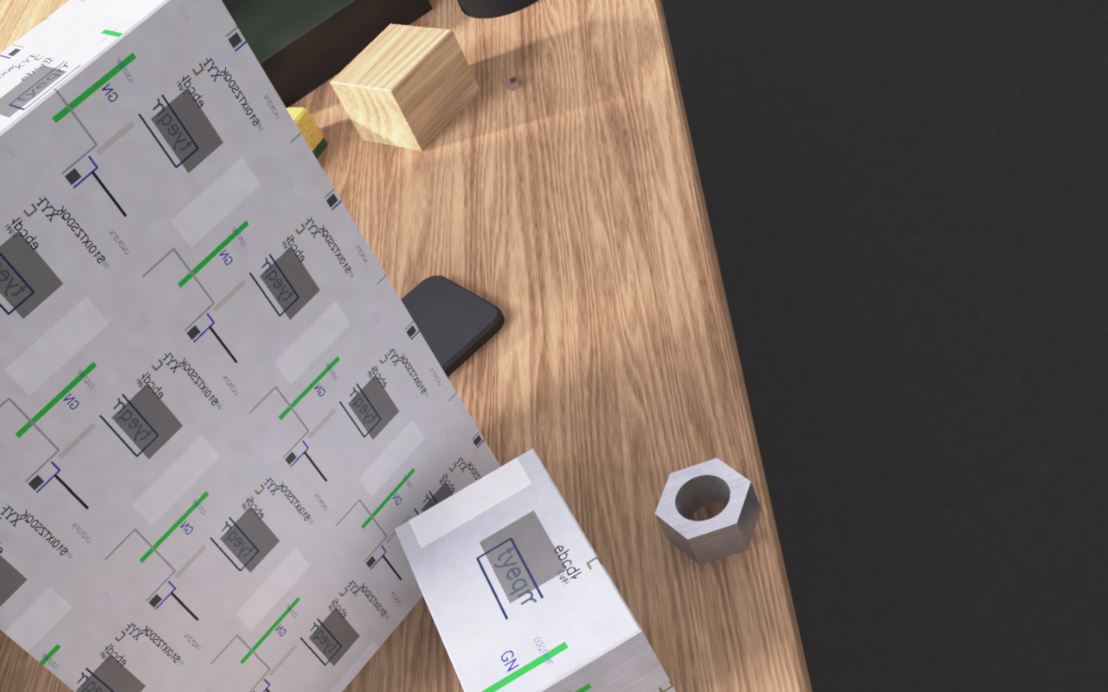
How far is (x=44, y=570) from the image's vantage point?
1.468ft

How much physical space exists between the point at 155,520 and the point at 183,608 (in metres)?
0.043

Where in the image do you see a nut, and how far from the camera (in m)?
(714, 530), 0.540 m

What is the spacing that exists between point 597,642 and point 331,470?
138mm

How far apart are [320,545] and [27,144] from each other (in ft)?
0.704

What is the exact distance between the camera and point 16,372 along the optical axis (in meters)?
0.420

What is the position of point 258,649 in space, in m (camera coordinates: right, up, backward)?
(-0.124, -0.127, -0.531)

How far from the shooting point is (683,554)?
56.3 cm

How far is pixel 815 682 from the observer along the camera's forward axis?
122.7 centimetres

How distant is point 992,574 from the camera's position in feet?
4.072

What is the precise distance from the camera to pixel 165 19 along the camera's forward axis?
425 millimetres

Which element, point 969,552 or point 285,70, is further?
point 969,552

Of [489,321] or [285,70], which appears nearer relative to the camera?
[489,321]

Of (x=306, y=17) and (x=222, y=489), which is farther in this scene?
(x=306, y=17)

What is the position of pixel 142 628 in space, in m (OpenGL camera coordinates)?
(-0.158, -0.108, -0.485)

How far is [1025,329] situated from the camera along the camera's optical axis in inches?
56.52

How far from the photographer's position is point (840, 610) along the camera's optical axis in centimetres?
127.2

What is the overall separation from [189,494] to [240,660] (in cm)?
8.5
